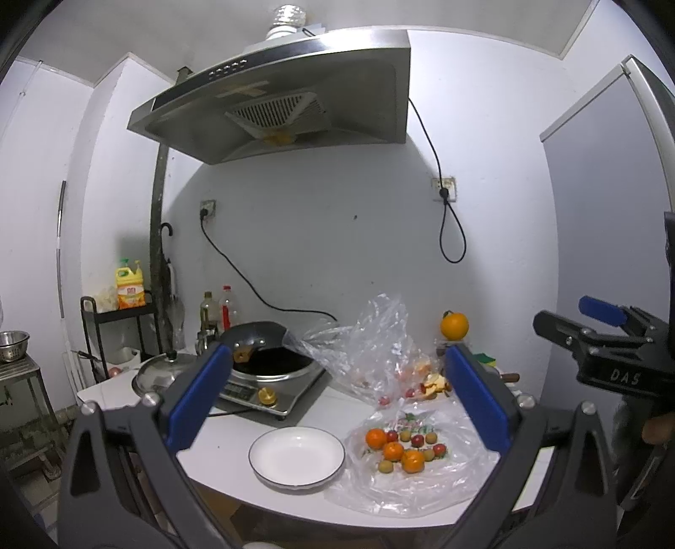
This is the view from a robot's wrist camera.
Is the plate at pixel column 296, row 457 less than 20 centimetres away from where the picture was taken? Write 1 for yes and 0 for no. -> 0
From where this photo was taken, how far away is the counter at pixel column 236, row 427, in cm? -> About 49.6 centimetres.
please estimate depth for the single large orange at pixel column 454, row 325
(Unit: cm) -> That's 74.4 centimetres.
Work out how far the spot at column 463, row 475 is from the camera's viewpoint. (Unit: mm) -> The camera is 312 millimetres from the spot at column 463, row 475.
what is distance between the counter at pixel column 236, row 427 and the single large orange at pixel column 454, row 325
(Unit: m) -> Just about 0.684 metres.
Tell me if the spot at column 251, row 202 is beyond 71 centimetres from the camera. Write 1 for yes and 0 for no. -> 1
